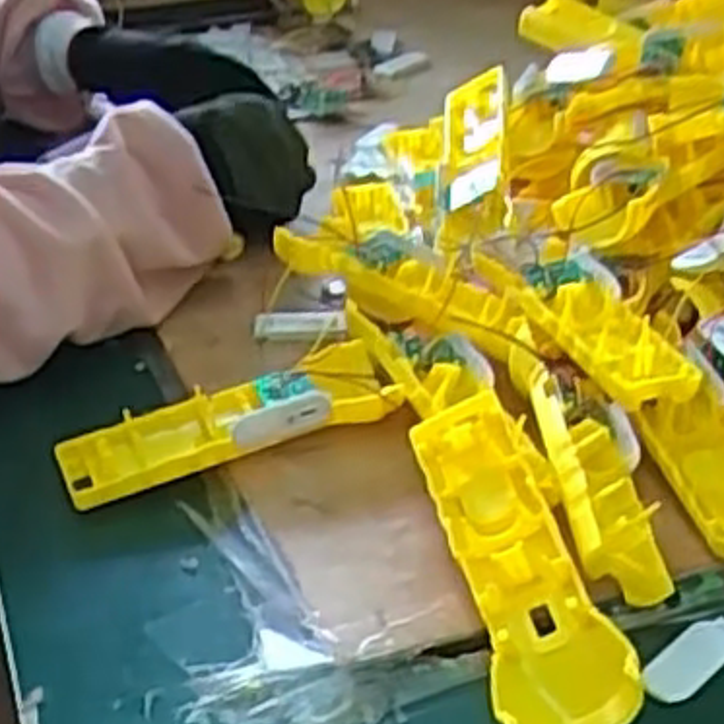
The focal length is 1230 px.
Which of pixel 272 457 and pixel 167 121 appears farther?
pixel 167 121

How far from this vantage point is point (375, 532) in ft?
1.772

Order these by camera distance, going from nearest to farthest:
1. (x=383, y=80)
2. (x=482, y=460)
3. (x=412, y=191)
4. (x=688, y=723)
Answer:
(x=688, y=723) < (x=482, y=460) < (x=412, y=191) < (x=383, y=80)

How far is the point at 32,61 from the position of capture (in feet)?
2.997

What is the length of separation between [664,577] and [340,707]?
5.62 inches

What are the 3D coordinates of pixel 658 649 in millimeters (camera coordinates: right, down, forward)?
(116, 113, 482)

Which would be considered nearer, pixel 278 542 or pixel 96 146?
pixel 278 542

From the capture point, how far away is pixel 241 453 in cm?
57.8

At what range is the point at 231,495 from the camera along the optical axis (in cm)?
56.8

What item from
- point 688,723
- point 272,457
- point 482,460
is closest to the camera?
point 688,723

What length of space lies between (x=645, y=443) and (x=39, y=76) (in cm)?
57.2

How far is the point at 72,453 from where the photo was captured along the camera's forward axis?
0.582 metres

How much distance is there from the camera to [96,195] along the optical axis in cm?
67.3

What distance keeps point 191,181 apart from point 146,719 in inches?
13.28

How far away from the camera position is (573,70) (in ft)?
2.696

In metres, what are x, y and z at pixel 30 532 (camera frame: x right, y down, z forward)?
(-0.158, 0.082, 0.578)

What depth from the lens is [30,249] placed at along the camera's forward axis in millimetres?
632

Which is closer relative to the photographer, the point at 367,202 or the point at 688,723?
the point at 688,723

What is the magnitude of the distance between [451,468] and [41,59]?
0.546 meters

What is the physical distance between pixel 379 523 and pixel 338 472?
4.1cm

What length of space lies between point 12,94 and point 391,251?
1.322 ft

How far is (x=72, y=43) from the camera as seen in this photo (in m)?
0.922

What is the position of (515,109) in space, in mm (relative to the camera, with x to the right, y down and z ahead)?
(101, -167, 825)
